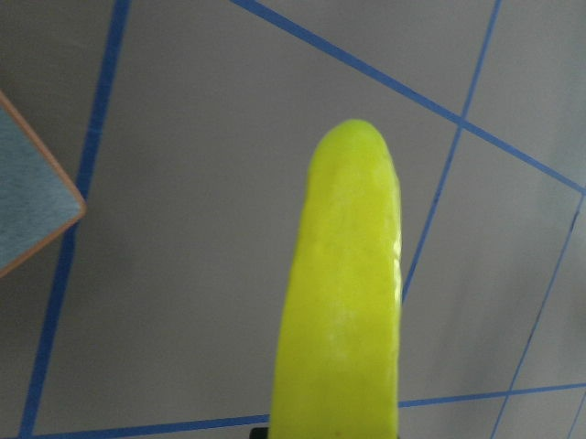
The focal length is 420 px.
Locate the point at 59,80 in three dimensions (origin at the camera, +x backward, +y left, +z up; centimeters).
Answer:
(-29.6, 16.3, 9.9)

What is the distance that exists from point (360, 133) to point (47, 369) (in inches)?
12.69

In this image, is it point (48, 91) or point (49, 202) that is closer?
point (49, 202)

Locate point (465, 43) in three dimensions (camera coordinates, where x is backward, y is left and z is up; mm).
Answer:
(-502, -204, 211)

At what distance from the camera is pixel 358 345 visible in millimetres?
136

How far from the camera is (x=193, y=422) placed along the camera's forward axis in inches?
16.94

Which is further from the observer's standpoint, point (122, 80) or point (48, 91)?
point (122, 80)

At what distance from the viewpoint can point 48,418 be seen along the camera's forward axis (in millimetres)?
352

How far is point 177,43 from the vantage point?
1.086ft

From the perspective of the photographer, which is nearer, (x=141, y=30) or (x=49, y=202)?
(x=49, y=202)

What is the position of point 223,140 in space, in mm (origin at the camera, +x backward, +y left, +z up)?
(-372, 61, 71)

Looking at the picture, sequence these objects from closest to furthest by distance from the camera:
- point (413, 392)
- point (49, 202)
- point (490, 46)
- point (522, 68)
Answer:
1. point (49, 202)
2. point (490, 46)
3. point (522, 68)
4. point (413, 392)

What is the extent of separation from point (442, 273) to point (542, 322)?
14.25 inches

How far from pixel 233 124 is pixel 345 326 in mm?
273

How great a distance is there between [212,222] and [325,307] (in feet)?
0.860

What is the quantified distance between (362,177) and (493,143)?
50.0 cm

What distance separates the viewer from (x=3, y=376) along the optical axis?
32.5cm

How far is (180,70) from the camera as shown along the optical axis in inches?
13.30

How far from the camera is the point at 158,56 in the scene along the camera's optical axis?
327 mm

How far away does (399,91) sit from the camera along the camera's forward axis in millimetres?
465

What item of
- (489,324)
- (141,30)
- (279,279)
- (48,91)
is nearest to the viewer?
(48,91)

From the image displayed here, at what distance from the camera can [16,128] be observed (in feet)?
0.798

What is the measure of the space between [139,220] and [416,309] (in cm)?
39.6
